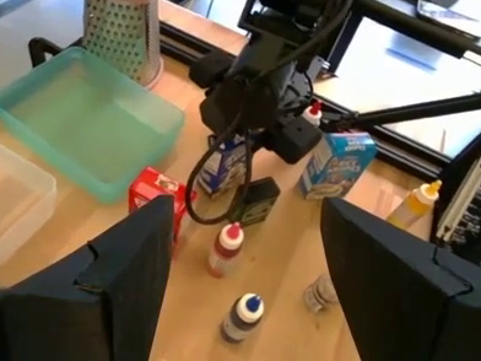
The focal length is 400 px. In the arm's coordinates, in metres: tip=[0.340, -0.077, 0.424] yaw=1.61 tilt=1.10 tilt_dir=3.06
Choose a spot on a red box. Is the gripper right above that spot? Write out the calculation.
Red box: pixel (150, 184)
Spot straight below the gripper: below the picture
Error right in the picture ~ -0.016 m
Error up in the picture ~ 0.224 m
Picture right, in the arm's axes = (cos(yaw), sin(yaw)) = (cos(1.61), sin(1.61)) = (-0.039, 0.999)
Picture up, in the arm's axes = (-sin(yaw), cos(yaw)) = (-0.999, -0.039)
Move = error right * picture right + error up * picture up = -0.016 * (-0.039, 0.999) + 0.224 * (-0.999, -0.039) = (-0.223, -0.025) m
New position = tip + move = (0.340, -0.077) + (-0.223, -0.025) = (0.117, -0.102) m
Length of the move = sqrt((-0.223)**2 + (-0.025)**2) = 0.224 m
Lined up (within 0.02 m)? 0.224 >= 0.02, so no
